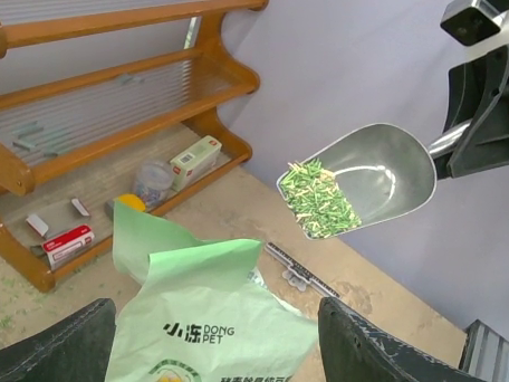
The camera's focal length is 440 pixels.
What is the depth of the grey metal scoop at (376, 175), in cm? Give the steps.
True size ≈ 7.9 cm
Edges: (351, 133), (401, 215)
Size in pixels = √((401 - 351)² + (215 - 133)²) = 96 px
Depth = focal length · true size / size in pixels = 440 · 7.9 / 96 = 36.2 cm
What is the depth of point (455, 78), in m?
0.41
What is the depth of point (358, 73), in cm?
69.8
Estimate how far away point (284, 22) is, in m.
0.73
